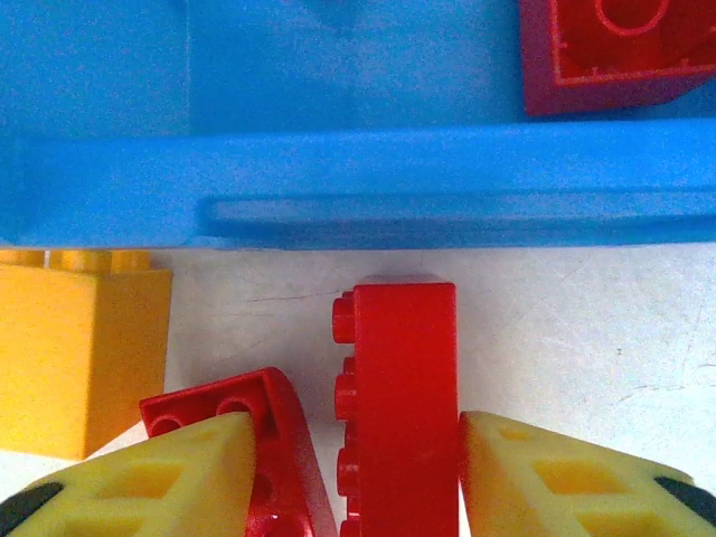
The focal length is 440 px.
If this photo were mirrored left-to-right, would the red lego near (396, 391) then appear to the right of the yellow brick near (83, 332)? no
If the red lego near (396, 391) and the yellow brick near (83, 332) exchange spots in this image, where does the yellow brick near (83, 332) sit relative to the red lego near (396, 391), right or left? right
